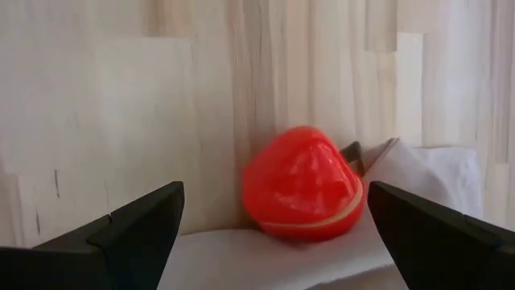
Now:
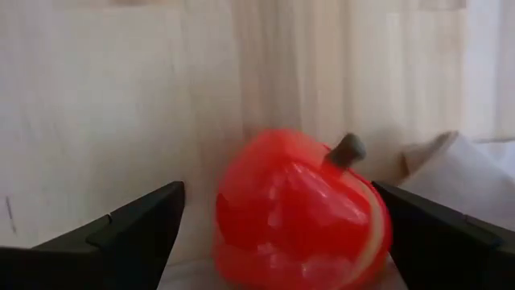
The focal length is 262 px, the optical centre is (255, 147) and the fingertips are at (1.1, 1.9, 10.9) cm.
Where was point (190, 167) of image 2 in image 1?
[194, 160]
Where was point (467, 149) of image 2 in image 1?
[404, 152]
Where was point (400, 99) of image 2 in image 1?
[351, 114]
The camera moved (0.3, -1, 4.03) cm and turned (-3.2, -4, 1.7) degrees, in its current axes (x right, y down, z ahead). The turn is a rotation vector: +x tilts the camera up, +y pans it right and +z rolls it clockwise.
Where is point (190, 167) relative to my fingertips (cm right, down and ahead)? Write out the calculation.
Same point in image 1: (194, 160)
Lens distortion: small
Without the rotation = (194, 160) rotated by (3.2, 4, -1.7) degrees = (213, 147)
Parallax in x = 213 - 190 = 23 px
Pixels from centre = 213 - 255 = -42 px
Depth = (focal length * move right - pixels from centre * move ahead) / parallax = (262 * 0.3 - (-42) * 4.03) / 23 = (78.6 - (-169.26)) / 23 = 247.86 / 23 = 10.8 cm
Right of the camera = (x - centre x) * depth / focal length = (190 - 255) * 10.8 / 262 = -2.7 cm
Down from the camera = (y - centre y) * depth / focal length = (167 - 147) * 10.8 / 262 = 0.8 cm
From the fingertips = (right, down, depth) - fingertips = (-2.7, 0.8, 10.8) - (1.1, 1.9, 10.9) = (-3.8, -1.1, -0.1) cm
Between the fingers? maybe
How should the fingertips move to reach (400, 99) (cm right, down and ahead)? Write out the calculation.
Same point in image 1: (351, 114)
Lens distortion: small
Without the rotation = (351, 114) rotated by (3.2, 4, -1.7) degrees = (372, 95)
Parallax in x = 372 - 400 = -28 px
Pixels from centre = 372 - 255 = 117 px
Depth = (focal length * move right - pixels from centre * move ahead) / parallax = (262 * 0.3 - 117 * 4.03) / (-28) = (78.6 - 471.51) / (-28) = -392.91 / (-28) = 14.0 cm
Right of the camera = (x - centre x) * depth / focal length = (400 - 255) * 14.0 / 262 = 7.7 cm
Down from the camera = (y - centre y) * depth / focal length = (99 - 147) * 14.0 / 262 = -2.6 cm
From the fingertips = (right, down, depth) - fingertips = (7.7, -2.6, 14.0) - (1.1, 1.9, 10.9) = (6.6, -4.5, 3.1) cm
Between the fingers? no
